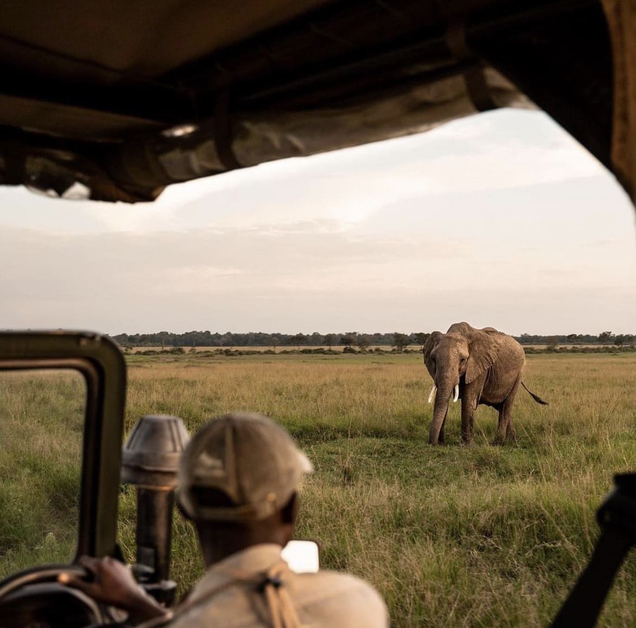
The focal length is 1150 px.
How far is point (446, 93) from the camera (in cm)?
219.2
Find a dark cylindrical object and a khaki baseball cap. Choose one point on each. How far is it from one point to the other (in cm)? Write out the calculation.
Dark cylindrical object: at (154, 497), depth ≈ 226.8 cm
Khaki baseball cap: at (241, 467), depth ≈ 197.6 cm
Offset across the image ≈ 21.6 cm
Depth offset = 226.8 − 197.6 = 29.2 cm
Straight-line distance = √(offset across the image² + depth offset²) = √(21.6² + 29.2²) = 36.3 cm
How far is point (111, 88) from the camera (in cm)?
237.5
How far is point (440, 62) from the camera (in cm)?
217.3
